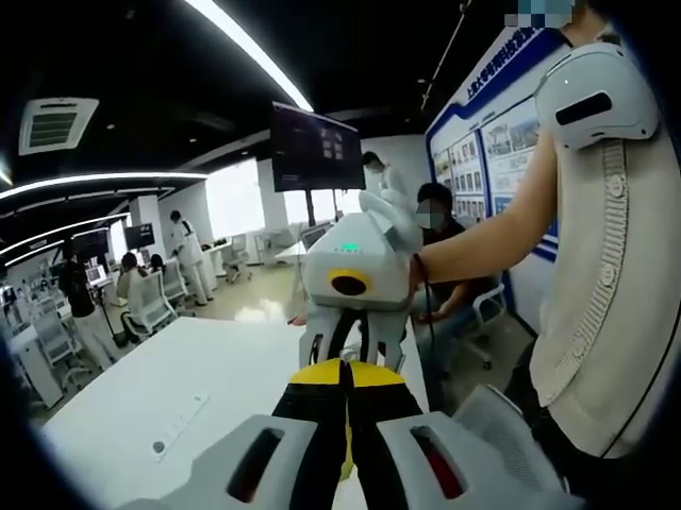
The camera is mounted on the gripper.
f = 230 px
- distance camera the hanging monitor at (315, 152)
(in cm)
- Close to 85.8 centimetres.
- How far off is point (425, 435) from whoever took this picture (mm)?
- Approximately 47 millimetres.
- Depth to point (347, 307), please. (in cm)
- About 17.5 centimetres from the camera.
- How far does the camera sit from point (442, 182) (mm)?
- 3701 millimetres from the camera.
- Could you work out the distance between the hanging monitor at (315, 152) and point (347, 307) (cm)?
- I get 83.6 centimetres.
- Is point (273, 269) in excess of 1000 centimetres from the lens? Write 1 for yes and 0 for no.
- 0
